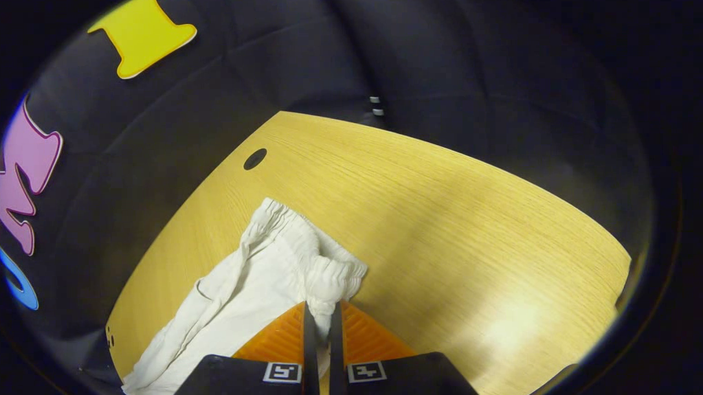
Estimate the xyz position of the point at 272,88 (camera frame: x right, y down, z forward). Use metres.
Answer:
(-0.200, -0.341, 0.501)

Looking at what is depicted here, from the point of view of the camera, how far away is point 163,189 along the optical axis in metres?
0.417

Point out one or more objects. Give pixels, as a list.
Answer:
- table (464, 233)
- trousers (238, 300)

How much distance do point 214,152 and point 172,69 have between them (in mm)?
287

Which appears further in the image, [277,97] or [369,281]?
[277,97]

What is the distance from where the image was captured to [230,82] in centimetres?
40.6

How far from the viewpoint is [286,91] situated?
536mm

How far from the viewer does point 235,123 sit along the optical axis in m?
0.489

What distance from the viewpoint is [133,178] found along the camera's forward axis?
0.331 meters

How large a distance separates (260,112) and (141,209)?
453 mm

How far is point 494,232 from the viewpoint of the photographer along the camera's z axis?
16.6cm

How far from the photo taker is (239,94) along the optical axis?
44.6 centimetres

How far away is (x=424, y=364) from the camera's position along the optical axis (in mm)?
55

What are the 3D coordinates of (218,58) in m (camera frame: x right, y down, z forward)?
(-0.284, -0.378, 0.338)

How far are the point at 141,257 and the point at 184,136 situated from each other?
459 mm

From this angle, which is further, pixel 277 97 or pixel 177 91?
pixel 277 97

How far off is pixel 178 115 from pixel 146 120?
0.084m

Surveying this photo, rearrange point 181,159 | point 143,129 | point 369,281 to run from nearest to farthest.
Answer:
point 369,281, point 143,129, point 181,159
